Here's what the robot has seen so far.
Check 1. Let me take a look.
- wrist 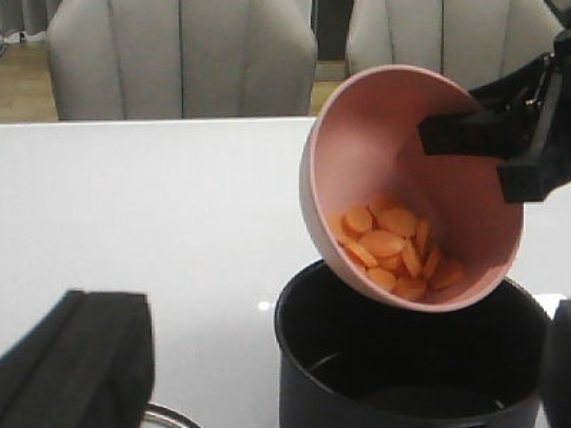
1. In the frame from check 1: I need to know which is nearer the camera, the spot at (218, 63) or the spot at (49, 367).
the spot at (49, 367)
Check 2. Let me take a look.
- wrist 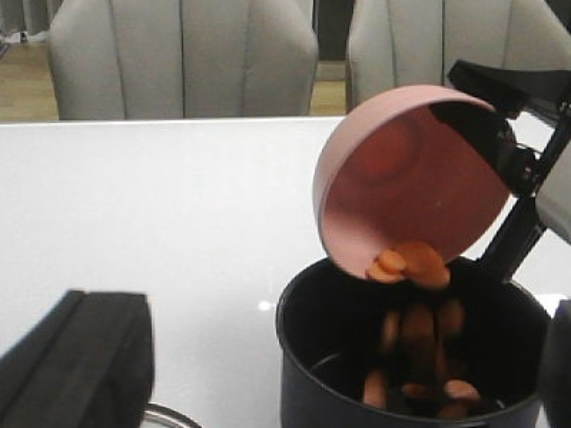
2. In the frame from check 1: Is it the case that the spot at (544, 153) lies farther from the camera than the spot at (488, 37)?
nope
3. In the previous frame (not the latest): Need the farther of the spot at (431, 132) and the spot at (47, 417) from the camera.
the spot at (431, 132)
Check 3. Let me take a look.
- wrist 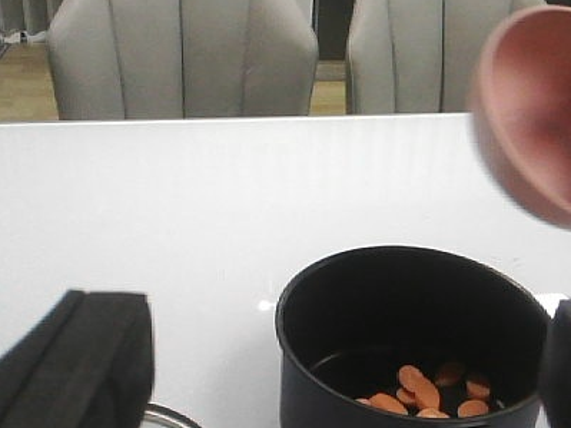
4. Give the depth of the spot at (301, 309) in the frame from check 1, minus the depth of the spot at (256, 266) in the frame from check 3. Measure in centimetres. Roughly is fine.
-16 cm
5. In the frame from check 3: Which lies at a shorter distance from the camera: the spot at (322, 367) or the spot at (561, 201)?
the spot at (561, 201)
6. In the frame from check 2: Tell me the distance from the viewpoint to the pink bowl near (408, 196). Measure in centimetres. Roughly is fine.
46 cm
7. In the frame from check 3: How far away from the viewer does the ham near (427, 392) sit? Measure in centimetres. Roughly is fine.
47 cm
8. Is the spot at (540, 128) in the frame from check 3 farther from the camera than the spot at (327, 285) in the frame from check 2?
nope
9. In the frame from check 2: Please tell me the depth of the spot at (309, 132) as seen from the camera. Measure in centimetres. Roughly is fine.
93 cm
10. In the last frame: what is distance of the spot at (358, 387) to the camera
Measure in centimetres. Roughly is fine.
50 cm
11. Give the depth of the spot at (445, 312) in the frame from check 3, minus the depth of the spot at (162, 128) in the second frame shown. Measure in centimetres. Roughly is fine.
-43 cm
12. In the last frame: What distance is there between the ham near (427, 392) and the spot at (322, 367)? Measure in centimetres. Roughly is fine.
8 cm
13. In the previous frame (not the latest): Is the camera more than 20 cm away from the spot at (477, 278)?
yep
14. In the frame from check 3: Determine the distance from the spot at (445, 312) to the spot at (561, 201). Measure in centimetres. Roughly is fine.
17 cm
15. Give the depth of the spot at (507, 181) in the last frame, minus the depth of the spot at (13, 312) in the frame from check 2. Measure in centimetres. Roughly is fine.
-21 cm
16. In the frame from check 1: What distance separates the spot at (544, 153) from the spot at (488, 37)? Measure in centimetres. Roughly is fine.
119 cm
